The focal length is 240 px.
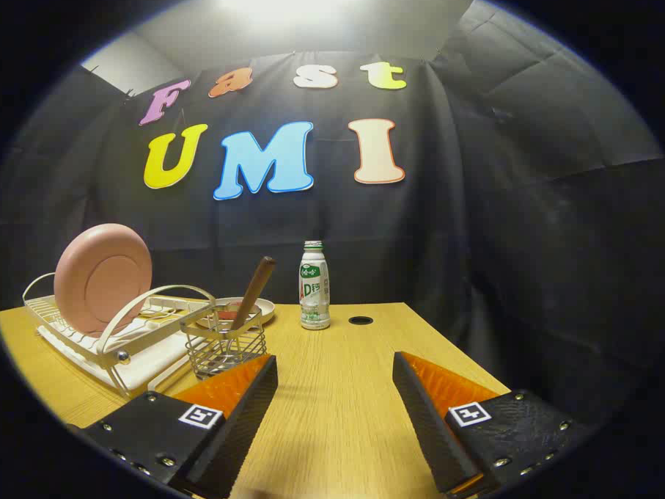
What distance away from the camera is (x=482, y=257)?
59.6 cm

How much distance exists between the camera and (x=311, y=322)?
1.538 feet

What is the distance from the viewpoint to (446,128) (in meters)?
0.708

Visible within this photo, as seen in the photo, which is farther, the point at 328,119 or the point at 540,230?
the point at 328,119

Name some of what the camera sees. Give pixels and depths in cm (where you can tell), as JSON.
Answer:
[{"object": "table", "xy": [331, 429], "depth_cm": 16.6}, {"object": "dish rack", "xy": [114, 341]}, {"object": "bottle", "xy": [314, 286], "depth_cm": 47.7}, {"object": "spoon", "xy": [252, 293], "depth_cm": 24.9}, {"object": "plate", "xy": [103, 279]}, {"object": "wire basket", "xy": [224, 348]}]

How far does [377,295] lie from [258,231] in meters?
0.433

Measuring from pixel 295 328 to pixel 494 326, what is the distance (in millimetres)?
540

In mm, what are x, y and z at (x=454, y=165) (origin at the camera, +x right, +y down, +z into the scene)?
(410, -335, 700)

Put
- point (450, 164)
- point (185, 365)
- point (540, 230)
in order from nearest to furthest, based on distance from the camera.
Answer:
point (185, 365) < point (540, 230) < point (450, 164)

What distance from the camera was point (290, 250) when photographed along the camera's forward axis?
723 mm

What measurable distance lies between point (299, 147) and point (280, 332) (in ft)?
2.144

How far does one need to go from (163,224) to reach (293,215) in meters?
0.504

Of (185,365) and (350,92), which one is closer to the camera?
(185,365)

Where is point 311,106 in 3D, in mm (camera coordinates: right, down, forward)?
(-81, -624, 761)

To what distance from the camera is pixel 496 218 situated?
543 mm

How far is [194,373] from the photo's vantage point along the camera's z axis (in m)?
0.232

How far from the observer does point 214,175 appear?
743mm

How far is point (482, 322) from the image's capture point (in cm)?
57.4
